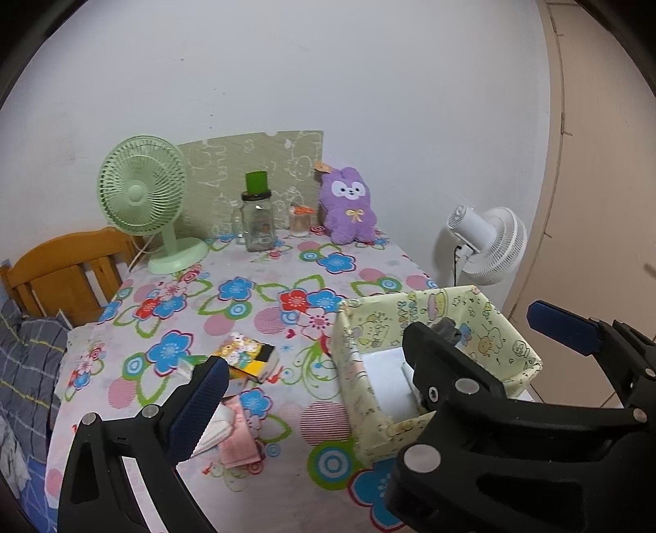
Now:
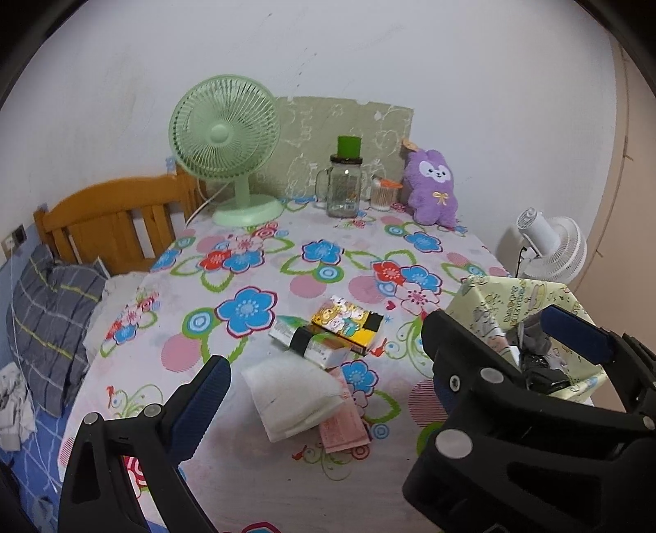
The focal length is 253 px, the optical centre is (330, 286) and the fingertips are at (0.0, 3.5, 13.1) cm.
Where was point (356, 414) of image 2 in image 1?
[249, 436]
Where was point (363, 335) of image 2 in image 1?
[254, 366]
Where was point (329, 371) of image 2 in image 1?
[227, 399]
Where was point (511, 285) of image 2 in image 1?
[395, 301]
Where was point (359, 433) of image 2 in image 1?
[251, 452]
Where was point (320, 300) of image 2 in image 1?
[225, 337]
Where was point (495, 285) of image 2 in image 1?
[373, 305]
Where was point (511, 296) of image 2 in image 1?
[400, 311]
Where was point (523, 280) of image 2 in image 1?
[414, 292]
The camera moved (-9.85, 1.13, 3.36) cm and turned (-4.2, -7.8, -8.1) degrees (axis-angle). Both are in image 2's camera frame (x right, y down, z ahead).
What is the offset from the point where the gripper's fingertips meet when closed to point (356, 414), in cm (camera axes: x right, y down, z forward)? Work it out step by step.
Match in image 1: (249, 436)
Lens distortion: too large to triangulate
Depth by eye ≈ 21.1 cm
Right of the camera ≈ 2.4 cm
Down from the camera ≈ 11.8 cm
Offset = (right, down, depth) − fingertips = (2.4, 11.8, 21.1) − (0.0, 3.5, 13.1) = (2.4, 8.3, 8.0) cm
Between the fingers? no
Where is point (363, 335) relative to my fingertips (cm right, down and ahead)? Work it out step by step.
Match in image 1: (254, 366)
Lens distortion: too large to triangulate
Depth by eye ≈ 26.9 cm
Right of the camera = (x − centre x) × depth ÷ focal length = (363 − 330) × 26.9 ÷ 253 = 3.5 cm
Down from the camera = (y − centre y) × depth ÷ focal length = (335 − 286) × 26.9 ÷ 253 = 5.2 cm
Offset = (right, down, depth) − fingertips = (3.5, 5.2, 26.9) − (0.0, 3.5, 13.1) = (3.5, 1.7, 13.8) cm
Between the fingers? no
